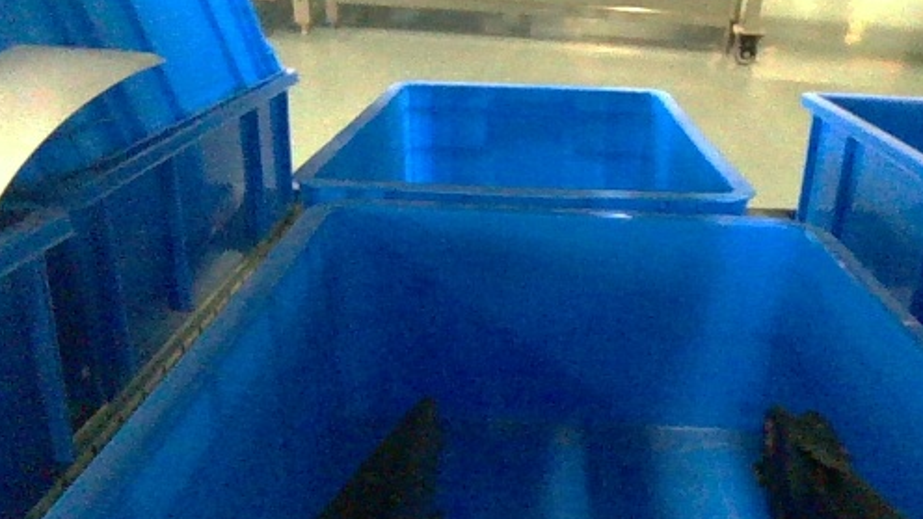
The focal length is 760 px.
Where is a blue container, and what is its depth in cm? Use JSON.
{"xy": [477, 144], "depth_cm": 90.9}
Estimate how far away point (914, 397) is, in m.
0.331
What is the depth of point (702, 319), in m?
0.493
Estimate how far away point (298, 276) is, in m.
0.396
